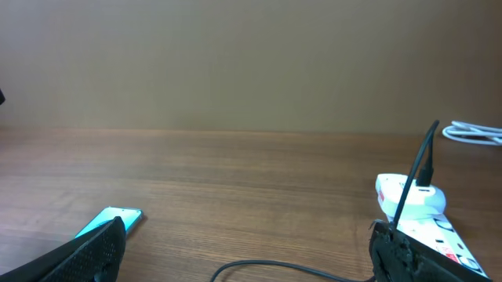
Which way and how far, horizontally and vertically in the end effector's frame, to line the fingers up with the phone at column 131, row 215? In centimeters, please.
17.4 left and 18.4 down
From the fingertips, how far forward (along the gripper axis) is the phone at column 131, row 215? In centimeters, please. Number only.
22.0
